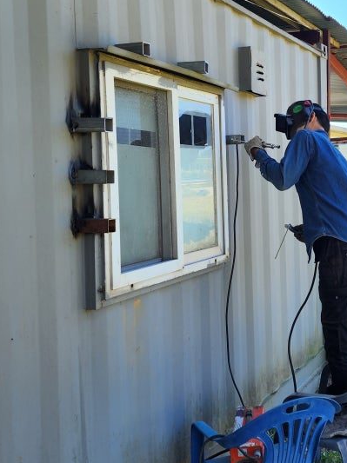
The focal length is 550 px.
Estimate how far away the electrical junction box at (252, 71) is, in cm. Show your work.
Edge pixels: (250, 46), (252, 94)
Real size ≈ 31.0 cm
Size in the image = √((252 − 250)² + (94 − 46)²) = 48 px
Distance from the camera = focal length × real size / size in the image = 550 × 31.0 / 48 = 355.2 cm
